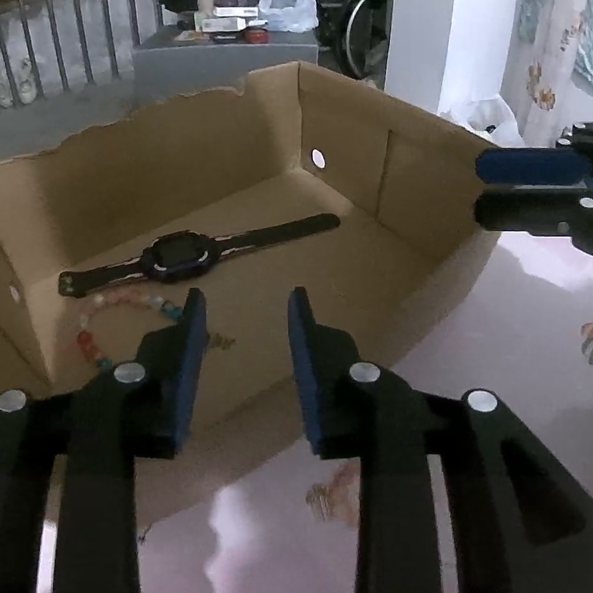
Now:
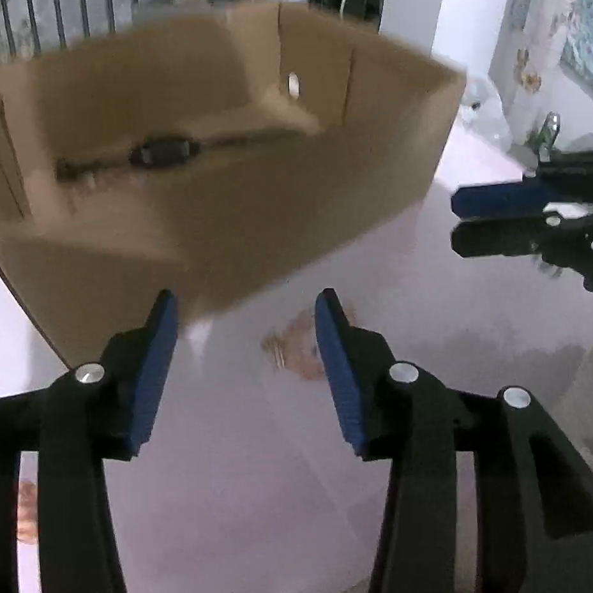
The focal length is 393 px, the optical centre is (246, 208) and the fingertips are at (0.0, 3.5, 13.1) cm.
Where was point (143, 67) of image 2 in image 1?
[151, 152]
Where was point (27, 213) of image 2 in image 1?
[28, 346]
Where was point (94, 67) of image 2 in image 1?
[95, 156]
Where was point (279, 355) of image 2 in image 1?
[324, 505]
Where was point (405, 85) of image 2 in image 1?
[454, 168]
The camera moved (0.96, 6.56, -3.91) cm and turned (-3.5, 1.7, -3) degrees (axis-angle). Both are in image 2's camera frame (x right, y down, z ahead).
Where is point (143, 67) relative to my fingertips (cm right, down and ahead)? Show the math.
Match in image 1: (151, 152)
Lens distortion: too large to triangulate
Depth by eye ≈ 32.4 cm
Right of the camera ≈ -9.1 cm
Down from the camera ≈ -12.4 cm
Offset = (right, down, depth) − fingertips = (-9.1, -12.4, 32.4) − (0.0, 3.5, 13.1) = (-9.1, -15.9, 19.3) cm
Would closing now pinch that exact spot? no
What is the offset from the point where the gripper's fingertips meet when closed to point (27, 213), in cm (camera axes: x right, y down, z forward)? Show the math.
Match in image 1: (28, 346)
Lens distortion: too large to triangulate
Depth by eye ≈ 26.4 cm
Right of the camera ≈ -16.6 cm
Down from the camera ≈ 0.4 cm
Offset = (right, down, depth) − fingertips = (-16.6, 0.4, 26.4) − (0.0, 3.5, 13.1) = (-16.6, -3.1, 13.3) cm
Would closing now pinch that exact spot? no
